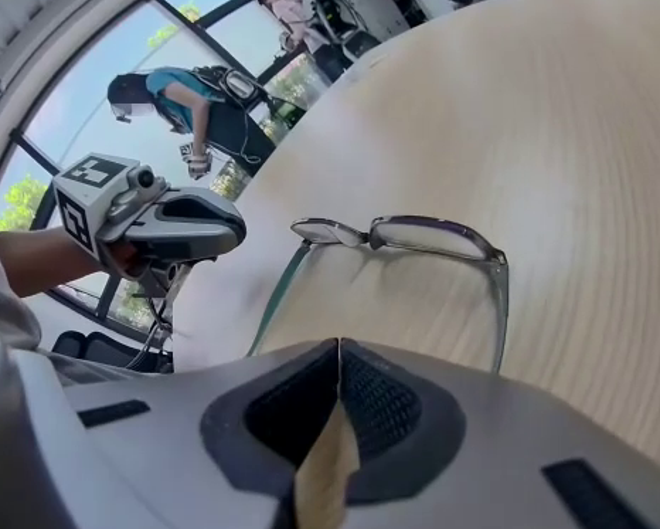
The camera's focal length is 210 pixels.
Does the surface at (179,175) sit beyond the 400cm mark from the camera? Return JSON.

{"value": false}

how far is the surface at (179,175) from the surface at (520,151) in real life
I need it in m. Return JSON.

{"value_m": 2.158}

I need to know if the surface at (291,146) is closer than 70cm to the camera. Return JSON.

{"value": true}

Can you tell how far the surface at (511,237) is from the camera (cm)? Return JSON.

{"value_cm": 8.7}

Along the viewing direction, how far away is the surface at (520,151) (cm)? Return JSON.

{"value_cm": 9.5}

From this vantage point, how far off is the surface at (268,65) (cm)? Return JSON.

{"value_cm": 157.5}

